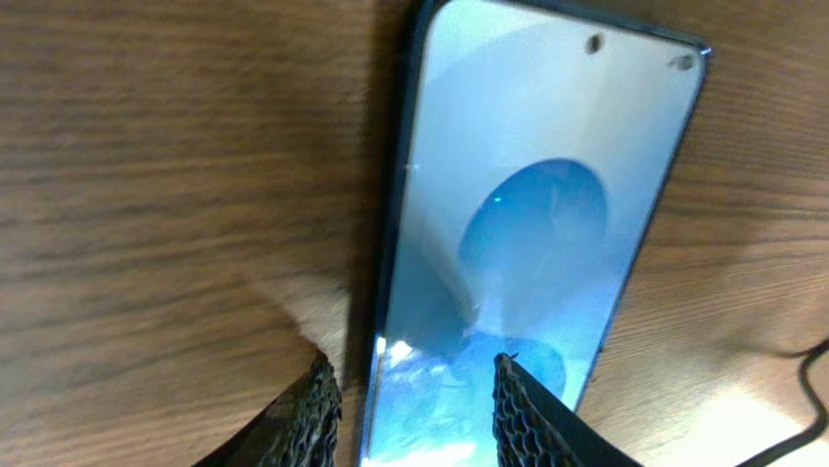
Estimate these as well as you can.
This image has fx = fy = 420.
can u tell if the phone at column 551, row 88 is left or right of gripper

right

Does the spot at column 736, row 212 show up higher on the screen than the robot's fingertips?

yes

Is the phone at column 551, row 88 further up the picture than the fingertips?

yes

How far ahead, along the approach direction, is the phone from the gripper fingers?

1.2 cm

